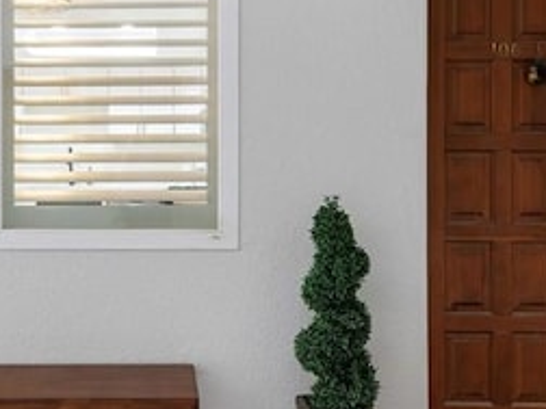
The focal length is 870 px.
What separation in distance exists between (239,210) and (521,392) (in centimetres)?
149

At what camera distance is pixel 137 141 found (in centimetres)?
375

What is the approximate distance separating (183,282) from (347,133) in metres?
0.96

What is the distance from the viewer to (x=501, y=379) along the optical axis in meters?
4.05

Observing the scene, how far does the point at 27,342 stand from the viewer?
3.64 m

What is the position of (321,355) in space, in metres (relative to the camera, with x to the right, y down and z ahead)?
(0.18, 0.58, 3.41)

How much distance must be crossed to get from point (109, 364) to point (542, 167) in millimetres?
2088

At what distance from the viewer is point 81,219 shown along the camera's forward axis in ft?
12.2

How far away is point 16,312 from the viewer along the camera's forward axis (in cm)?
363

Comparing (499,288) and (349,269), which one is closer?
(349,269)

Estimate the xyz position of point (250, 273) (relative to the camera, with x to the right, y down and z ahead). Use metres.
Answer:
(-0.11, 0.30, 3.79)

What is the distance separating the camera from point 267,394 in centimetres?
381

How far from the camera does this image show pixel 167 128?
3.78 m

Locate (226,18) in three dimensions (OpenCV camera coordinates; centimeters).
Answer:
(-20, -80, 372)

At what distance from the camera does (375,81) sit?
383cm

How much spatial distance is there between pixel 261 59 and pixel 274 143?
1.21 feet

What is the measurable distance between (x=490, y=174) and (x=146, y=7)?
1.68 metres

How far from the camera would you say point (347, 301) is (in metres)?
3.44

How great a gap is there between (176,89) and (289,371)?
1.32 m
